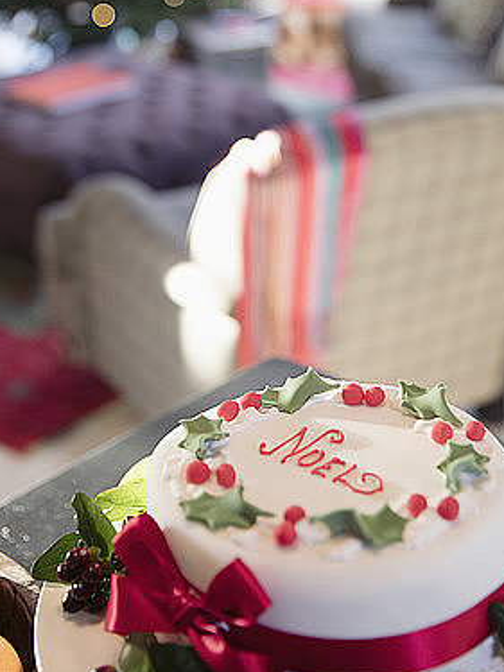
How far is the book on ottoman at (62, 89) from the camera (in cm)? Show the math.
Edge pixels: (9, 95), (132, 74)
True size ~ 38.4 cm
Apparent size = sqrt((132 - 9)**2 + (95 - 74)**2) = 125 px
Focal length ~ 1170 px
Distance from the camera = focal length * true size / apparent size = 1170 * 38.4 / 125 = 359.4 cm
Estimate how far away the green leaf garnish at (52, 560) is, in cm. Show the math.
Edge pixels: (72, 531), (44, 582)
True size ~ 3.8 cm
Apparent size = sqrt((72 - 44)**2 + (582 - 531)**2) = 58 px
Distance from the camera = focal length * true size / apparent size = 1170 * 3.8 / 58 = 76.7 cm
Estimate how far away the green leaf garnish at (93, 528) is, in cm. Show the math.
Edge pixels: (72, 500), (113, 551)
True size ~ 4.4 cm
Apparent size = sqrt((113 - 72)**2 + (551 - 500)**2) = 65 px
Distance from the camera = focal length * true size / apparent size = 1170 * 4.4 / 65 = 79.2 cm
